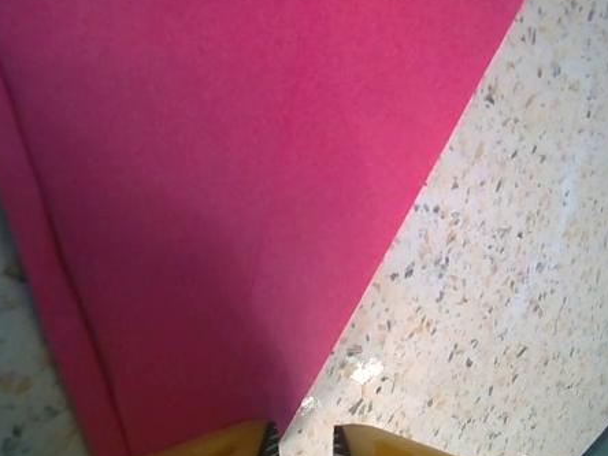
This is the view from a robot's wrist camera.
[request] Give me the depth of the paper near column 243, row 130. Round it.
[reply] Around 7 cm
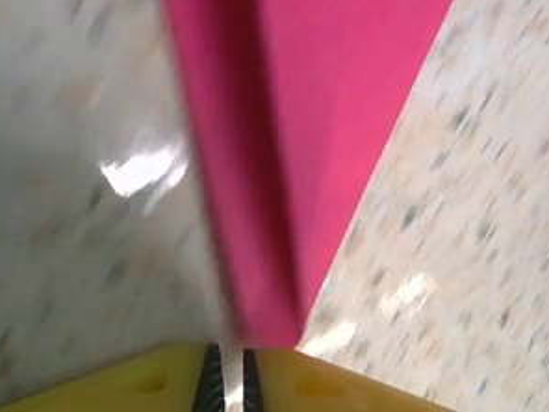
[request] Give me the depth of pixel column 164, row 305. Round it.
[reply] Around 9 cm
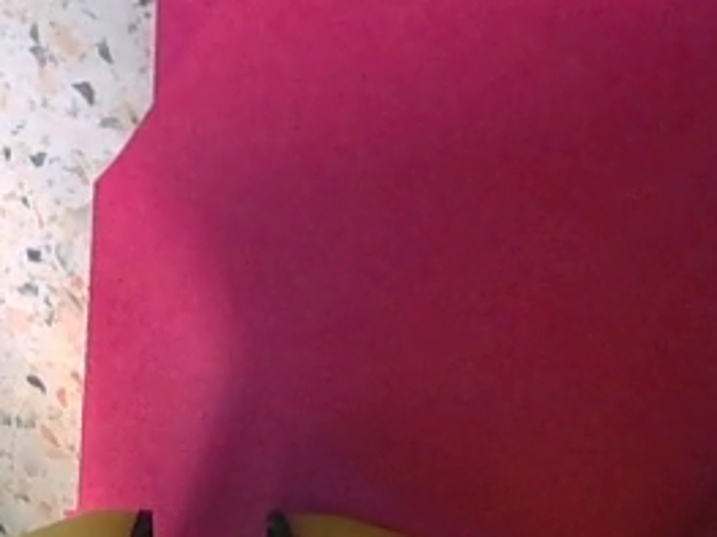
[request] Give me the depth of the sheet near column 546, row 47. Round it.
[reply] Around 7 cm
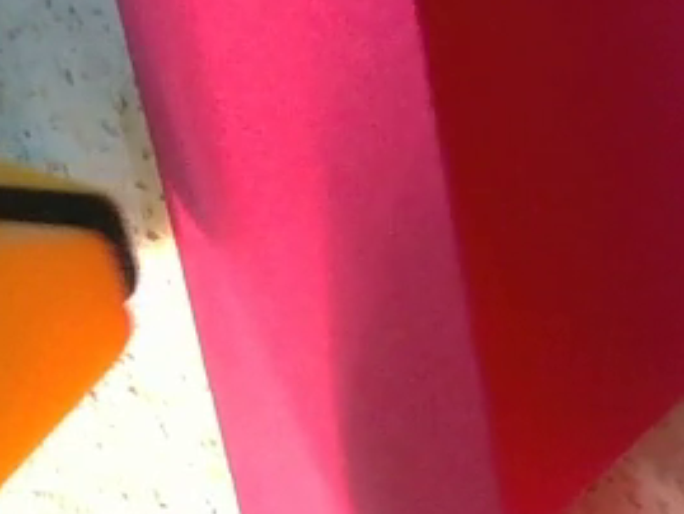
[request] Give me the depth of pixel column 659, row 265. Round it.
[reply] Around 8 cm
